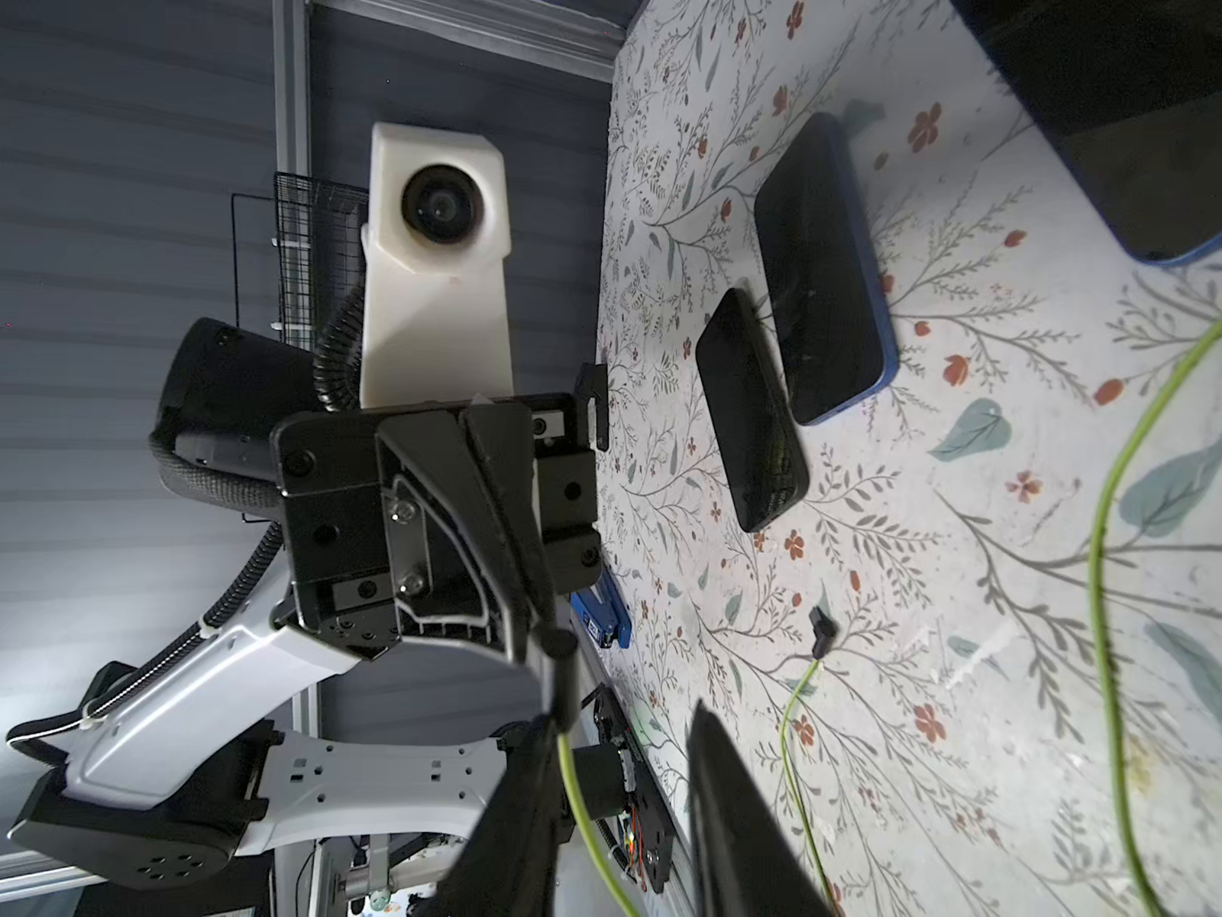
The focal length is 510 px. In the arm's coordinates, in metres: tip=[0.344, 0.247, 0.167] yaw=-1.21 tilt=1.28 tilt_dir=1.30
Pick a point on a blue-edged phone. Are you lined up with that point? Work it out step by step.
Blue-edged phone: at (829, 307)
Spot straight below the gripper: (1145, 672)
Gap right in the picture ~ -0.107 m
Gap up in the picture ~ 0.143 m
Picture right, in the arm's axes = (cos(yaw), sin(yaw)) = (cos(-1.21), sin(-1.21)) = (0.353, -0.936)
Picture up, in the arm's axes = (-sin(yaw), cos(yaw)) = (0.936, 0.353)
Move = gap right * picture right + gap up * picture up = -0.107 * (0.353, -0.936) + 0.143 * (0.936, 0.353) = (0.096, 0.151) m
Target = tip + move = (0.344, 0.247) + (0.096, 0.151) = (0.440, 0.398) m
Length of the move = sqrt(0.096**2 + 0.151**2) = 0.179 m
Lined up (within 0.02 m)? 0.179 >= 0.02, so no
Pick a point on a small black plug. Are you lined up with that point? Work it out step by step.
Small black plug: at (824, 628)
Spot straight below the gripper: (1145, 672)
Gap right in the picture ~ -0.132 m
Gap up in the picture ~ -0.010 m (measured in the arm's xy plane; from this camera angle, the point appears above the landing spot)
Picture right, in the arm's axes = (cos(yaw), sin(yaw)) = (cos(-1.21), sin(-1.21)) = (0.353, -0.936)
Picture up, in the arm's axes = (-sin(yaw), cos(yaw)) = (0.936, 0.353)
Move = gap right * picture right + gap up * picture up = -0.132 * (0.353, -0.936) + (-0.010) * (0.936, 0.353) = (-0.056, 0.120) m
Target = tip + move = (0.344, 0.247) + (-0.056, 0.120) = (0.288, 0.367) m
Length of the move = sqrt((-0.056)**2 + 0.120**2) = 0.132 m
Lined up (within 0.02 m)? 0.132 >= 0.02, so no
